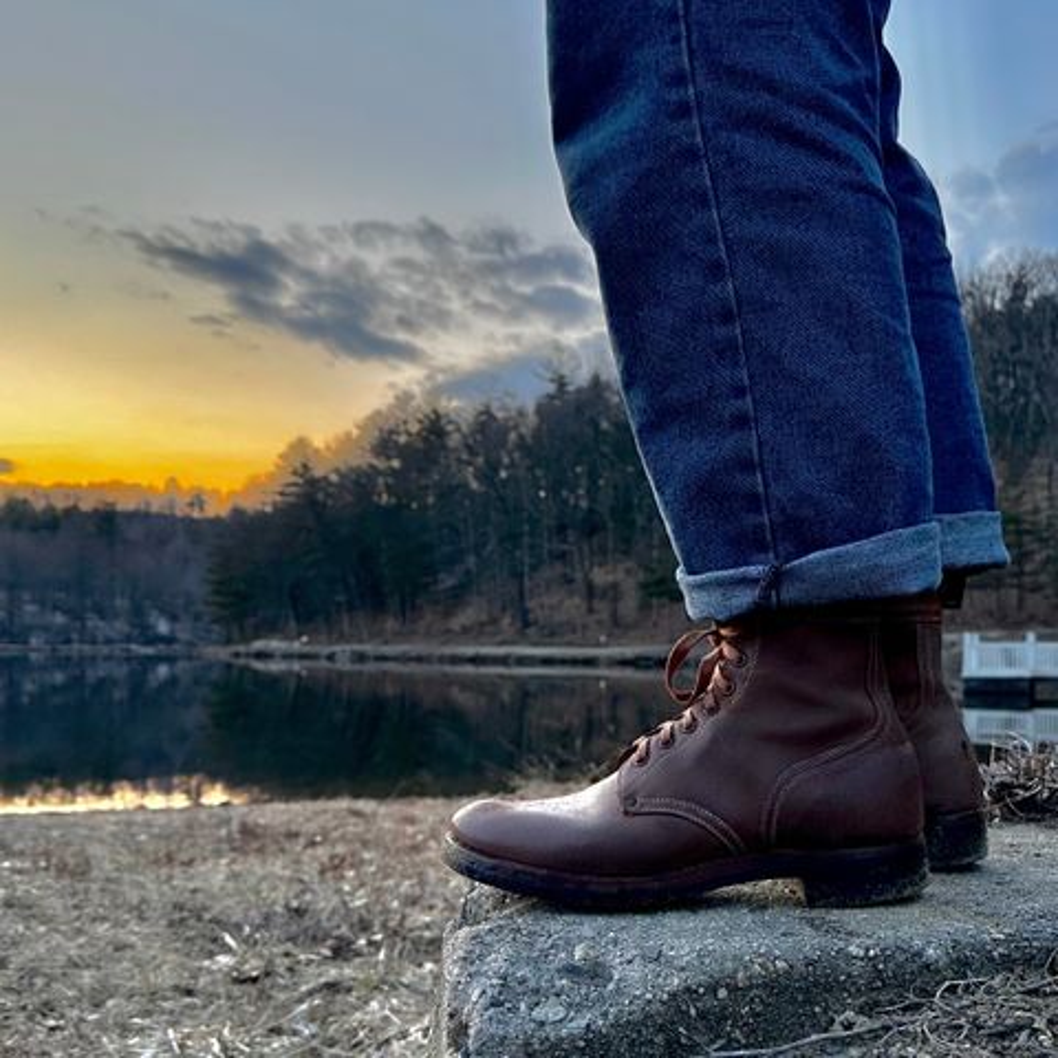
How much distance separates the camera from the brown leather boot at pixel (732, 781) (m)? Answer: 1.132 m
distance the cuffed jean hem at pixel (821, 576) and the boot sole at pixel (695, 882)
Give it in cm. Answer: 21.1 cm
